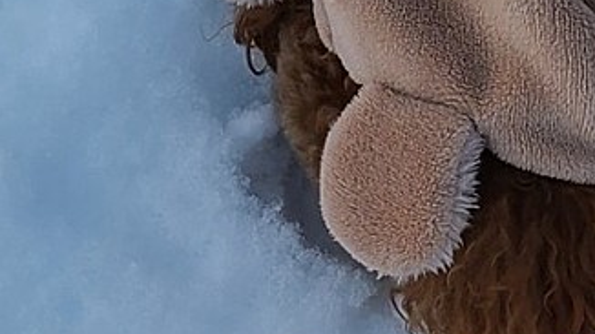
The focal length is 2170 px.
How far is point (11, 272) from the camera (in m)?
0.764
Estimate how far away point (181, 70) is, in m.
0.802
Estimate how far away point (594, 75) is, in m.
0.651
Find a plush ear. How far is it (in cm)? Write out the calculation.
Position in the image: (398, 181)
Endpoints: (395, 92), (404, 280)
Span in pixels = √((404 - 395)² + (280 - 92)²) = 188 px
True span ≈ 5.8 cm
Distance from the camera = focal length × true span / span in pixels = 2170 × 5.8 / 188 = 66.9 cm
